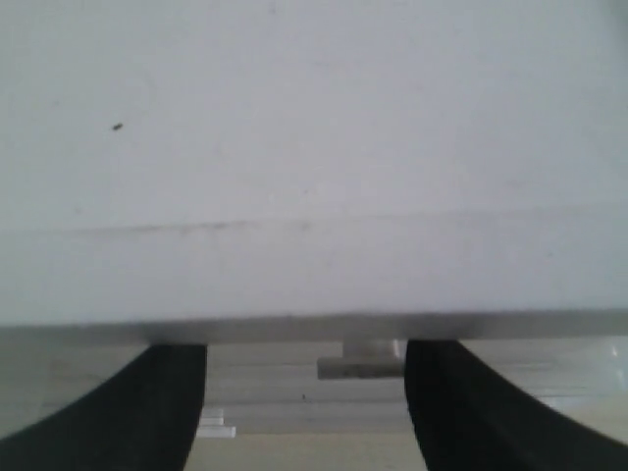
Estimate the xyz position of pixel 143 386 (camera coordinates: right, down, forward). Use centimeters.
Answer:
(-2.8, 2.9, 8.2)

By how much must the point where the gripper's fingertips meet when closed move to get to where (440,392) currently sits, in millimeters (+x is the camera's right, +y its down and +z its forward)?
(25, 2, -26)

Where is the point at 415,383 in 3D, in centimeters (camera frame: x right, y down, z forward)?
(2.3, 3.8, 11.0)

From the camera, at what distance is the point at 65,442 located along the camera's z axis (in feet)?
0.210

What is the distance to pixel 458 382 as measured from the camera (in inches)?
3.42

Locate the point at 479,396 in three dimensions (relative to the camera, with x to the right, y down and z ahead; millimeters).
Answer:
(28, 30, 81)

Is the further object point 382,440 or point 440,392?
point 382,440

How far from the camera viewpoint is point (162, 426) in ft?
0.270

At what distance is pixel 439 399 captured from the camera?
95 mm

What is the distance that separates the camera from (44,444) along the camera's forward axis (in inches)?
2.48

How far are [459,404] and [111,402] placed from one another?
0.058 metres

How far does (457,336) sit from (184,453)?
0.060 m

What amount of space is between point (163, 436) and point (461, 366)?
54mm

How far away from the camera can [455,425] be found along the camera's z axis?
0.087 meters

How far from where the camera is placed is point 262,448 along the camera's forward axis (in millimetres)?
293

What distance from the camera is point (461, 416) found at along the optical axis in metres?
0.084

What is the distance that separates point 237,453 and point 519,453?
265 millimetres

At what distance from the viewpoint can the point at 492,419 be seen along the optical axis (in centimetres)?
7.4

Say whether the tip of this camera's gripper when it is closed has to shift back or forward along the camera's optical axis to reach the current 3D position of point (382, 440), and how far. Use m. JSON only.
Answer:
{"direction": "forward", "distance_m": 0.170}

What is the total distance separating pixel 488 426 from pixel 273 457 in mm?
250

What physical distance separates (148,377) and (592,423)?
29.1 centimetres
